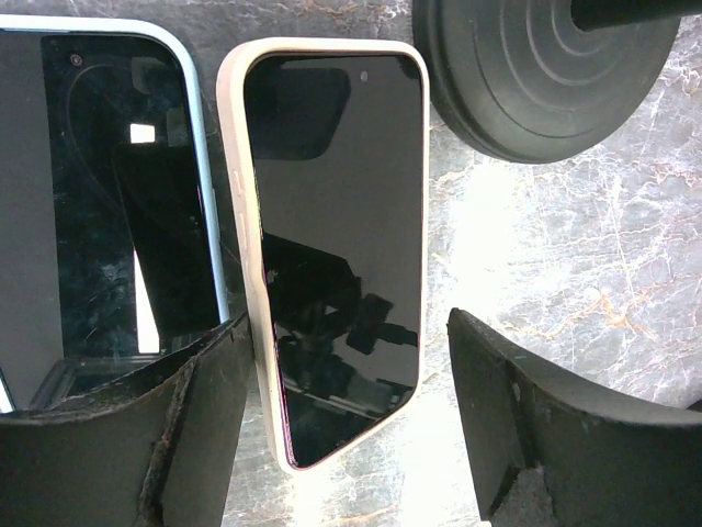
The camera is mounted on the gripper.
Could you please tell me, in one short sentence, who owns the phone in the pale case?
I can't tell who owns it from the photo.
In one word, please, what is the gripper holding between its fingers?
Nothing
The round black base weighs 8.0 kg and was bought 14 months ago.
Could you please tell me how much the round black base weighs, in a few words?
8.0 kg
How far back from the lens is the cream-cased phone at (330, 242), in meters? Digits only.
0.146
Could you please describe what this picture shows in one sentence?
An open dark gripper is over a grey marbled surface with a phone in a pale case, a larger dark-screened device with a light blue edge, and a round black base with a pole.
